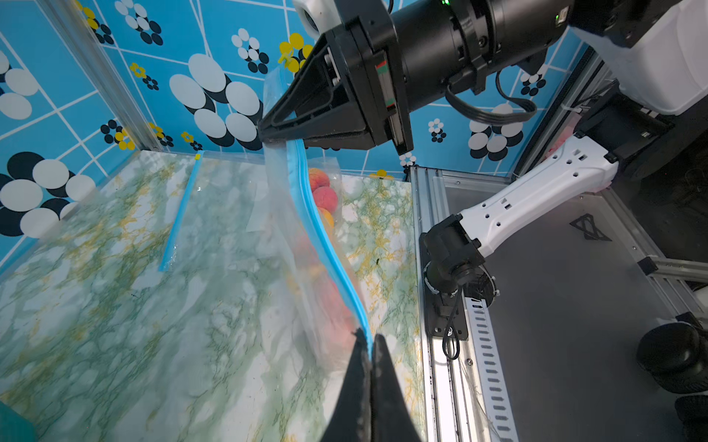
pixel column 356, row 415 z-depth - 6.0 centimetres.
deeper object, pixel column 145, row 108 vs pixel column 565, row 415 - Pixel column 145, row 108.
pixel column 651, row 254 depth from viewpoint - 56.2 centimetres.
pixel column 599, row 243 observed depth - 58.6 centimetres.
